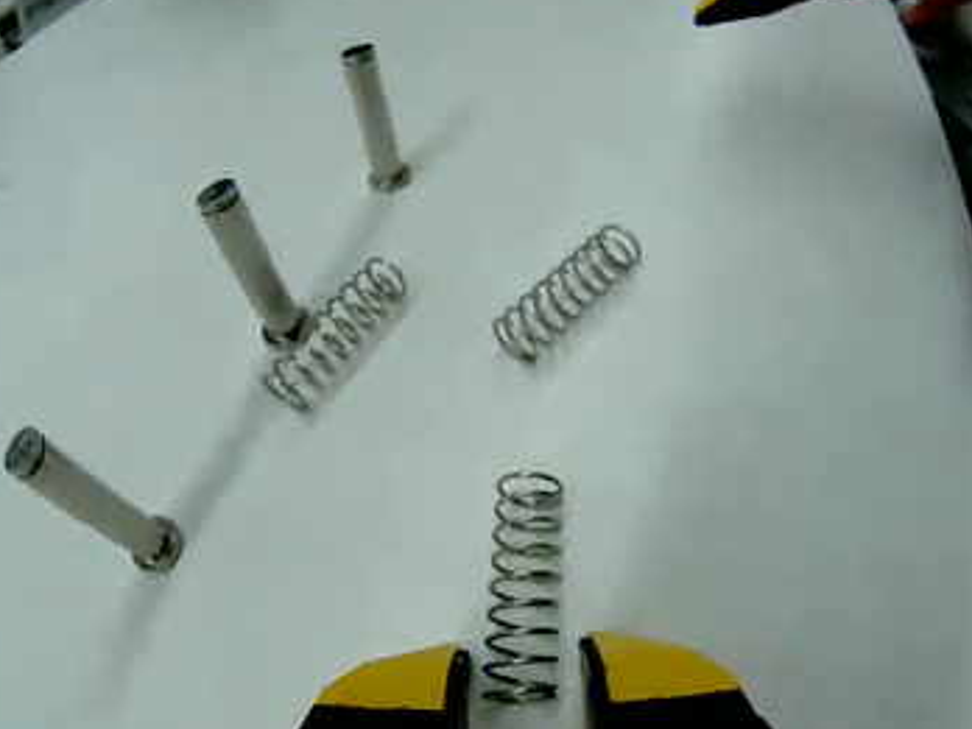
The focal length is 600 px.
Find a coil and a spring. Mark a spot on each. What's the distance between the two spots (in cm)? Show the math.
Coil: pixel (520, 671), depth: about 12.1 cm
Spring: pixel (543, 314), depth: about 17.2 cm
Gap across the image: about 8.4 cm
Depth gap = 17.2 - 12.1 = 5.1 cm
Distance = sqrt(gap across the image^2 + depth gap^2) = sqrt(8.4^2 + 5.1^2) = 9.8 cm
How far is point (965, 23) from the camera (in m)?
0.52
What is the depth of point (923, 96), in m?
0.26
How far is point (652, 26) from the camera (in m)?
0.30
